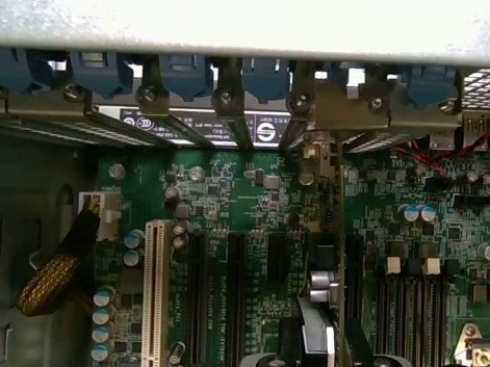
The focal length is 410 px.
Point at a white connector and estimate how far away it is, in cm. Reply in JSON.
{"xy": [106, 202], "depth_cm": 19.7}
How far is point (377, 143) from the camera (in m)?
0.155
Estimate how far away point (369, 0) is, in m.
0.071
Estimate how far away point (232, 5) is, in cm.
7.0
